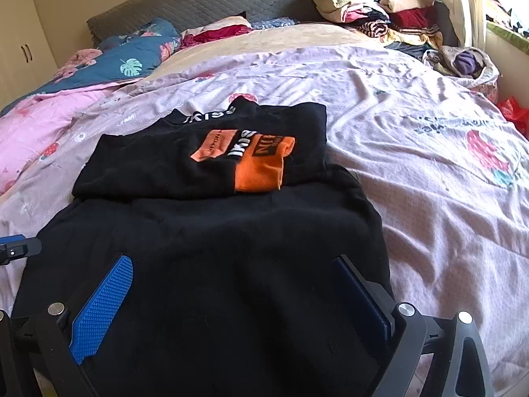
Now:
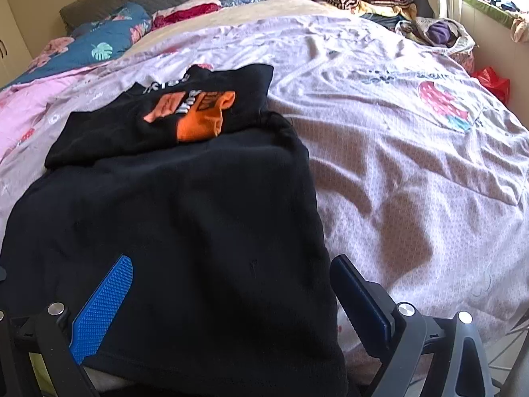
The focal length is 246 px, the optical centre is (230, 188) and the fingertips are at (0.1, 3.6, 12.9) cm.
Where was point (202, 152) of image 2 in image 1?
[269, 211]
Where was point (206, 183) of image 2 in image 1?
[279, 252]
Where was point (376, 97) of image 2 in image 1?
[433, 152]
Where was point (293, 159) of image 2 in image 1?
[369, 229]
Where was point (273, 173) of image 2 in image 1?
[352, 245]
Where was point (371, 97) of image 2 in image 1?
[428, 151]
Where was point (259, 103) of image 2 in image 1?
[322, 153]
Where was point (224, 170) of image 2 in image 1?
[298, 238]
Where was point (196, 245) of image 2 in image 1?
[269, 322]
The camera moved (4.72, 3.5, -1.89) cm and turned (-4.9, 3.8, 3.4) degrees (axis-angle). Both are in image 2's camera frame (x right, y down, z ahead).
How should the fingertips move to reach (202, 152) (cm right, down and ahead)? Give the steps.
Match in image 1: (269, 211)
Lens distortion: small
Without the rotation = (269, 211) rotated by (4.9, -3.8, -3.4) degrees = (253, 188)
Disparity in x = 253 - 202 = 51 px
Pixels from centre = 253 - 230 = 23 px
Depth = (focal length × move right - pixels from centre × move ahead) / disparity = (246 × 4.72 - 23 × (-1.89)) / 51 = (1161.12 - (-43.47)) / 51 = 1204.59 / 51 = 23.6 cm
Right of the camera = (x - centre x) × depth / focal length = (202 - 230) × 23.6 / 246 = -2.7 cm
Down from the camera = (y - centre y) × depth / focal length = (152 - 188) × 23.6 / 246 = -3.5 cm
Offset = (right, down, depth) - fingertips = (-2.7, -3.5, 23.6) - (0.1, 3.6, 12.9) = (-2.8, -7.1, 10.7) cm
Between the fingers? no
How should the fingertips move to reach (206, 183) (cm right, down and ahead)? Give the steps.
Match in image 1: (279, 252)
Lens distortion: small
Without the rotation = (279, 252) rotated by (4.9, -3.8, -3.4) degrees = (264, 227)
Disparity in x = 264 - 206 = 58 px
Pixels from centre = 264 - 230 = 34 px
Depth = (focal length × move right - pixels from centre × move ahead) / disparity = (246 × 4.72 - 34 × (-1.89)) / 58 = (1161.12 - (-64.26)) / 58 = 1225.38 / 58 = 21.1 cm
Right of the camera = (x - centre x) × depth / focal length = (206 - 230) × 21.1 / 246 = -2.1 cm
Down from the camera = (y - centre y) × depth / focal length = (183 - 188) × 21.1 / 246 = -0.4 cm
Offset = (right, down, depth) - fingertips = (-2.1, -0.4, 21.1) - (0.1, 3.6, 12.9) = (-2.2, -4.0, 8.2) cm
Between the fingers? no
